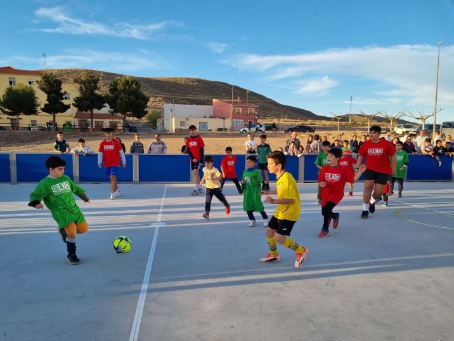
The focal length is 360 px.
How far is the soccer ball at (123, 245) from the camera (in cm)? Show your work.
Edge pixels: (112, 244), (131, 244)
True size ≈ 28.0 cm
Size in the image = 131 − 112 = 19 px
Depth = focal length × true size ÷ size in the image = 360 × 28.0 ÷ 19 = 530.5 cm
